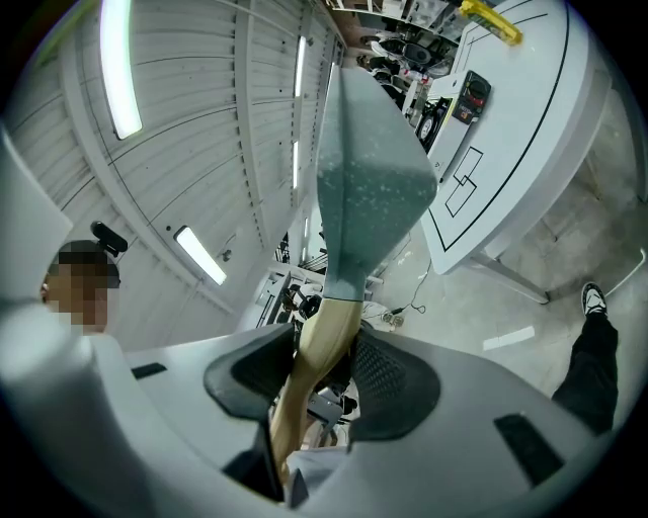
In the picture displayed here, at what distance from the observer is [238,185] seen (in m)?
2.410

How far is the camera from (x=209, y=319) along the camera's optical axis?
2.451 m

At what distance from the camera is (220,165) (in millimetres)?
1824

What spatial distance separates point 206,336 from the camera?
7.858 ft

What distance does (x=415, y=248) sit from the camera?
1902 mm

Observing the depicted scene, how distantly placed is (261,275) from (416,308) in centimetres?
356.7

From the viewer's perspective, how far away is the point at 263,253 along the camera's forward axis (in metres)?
4.222

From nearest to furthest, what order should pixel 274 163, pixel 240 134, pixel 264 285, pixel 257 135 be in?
pixel 240 134 < pixel 257 135 < pixel 274 163 < pixel 264 285

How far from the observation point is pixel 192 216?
168.2 centimetres

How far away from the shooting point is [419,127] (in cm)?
41.4

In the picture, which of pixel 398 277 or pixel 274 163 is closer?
pixel 398 277

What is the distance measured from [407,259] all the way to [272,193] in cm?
350.6

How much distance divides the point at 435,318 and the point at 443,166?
1347 millimetres

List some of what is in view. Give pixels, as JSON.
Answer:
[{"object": "handle", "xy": [316, 354]}]

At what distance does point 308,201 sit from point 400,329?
492.9 cm

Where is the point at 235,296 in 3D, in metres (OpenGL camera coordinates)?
(-2.172, -1.050, -3.381)

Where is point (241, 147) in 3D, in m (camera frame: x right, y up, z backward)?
(-1.376, 1.795, -2.064)

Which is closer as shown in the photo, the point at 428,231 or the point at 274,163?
the point at 428,231
